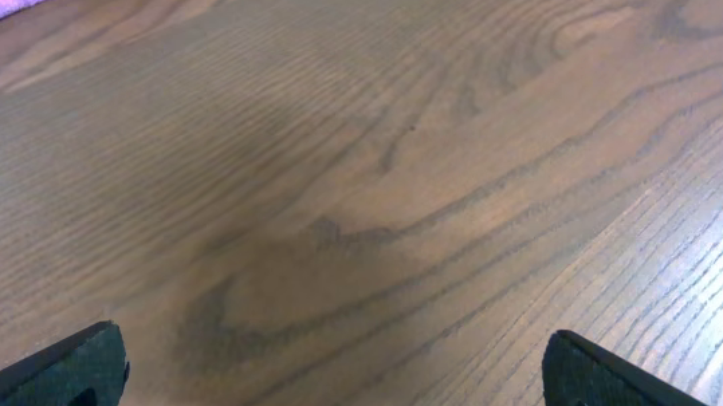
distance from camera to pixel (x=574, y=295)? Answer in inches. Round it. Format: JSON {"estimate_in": 9}
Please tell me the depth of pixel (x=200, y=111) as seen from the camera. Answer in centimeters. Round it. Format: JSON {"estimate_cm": 25}
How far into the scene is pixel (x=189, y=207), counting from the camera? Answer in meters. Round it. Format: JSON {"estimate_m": 0.22}
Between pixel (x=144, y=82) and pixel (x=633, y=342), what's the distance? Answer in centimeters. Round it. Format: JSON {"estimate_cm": 30}
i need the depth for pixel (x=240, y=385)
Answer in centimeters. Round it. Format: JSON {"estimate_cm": 18}
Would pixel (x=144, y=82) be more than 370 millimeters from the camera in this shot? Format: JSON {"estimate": false}
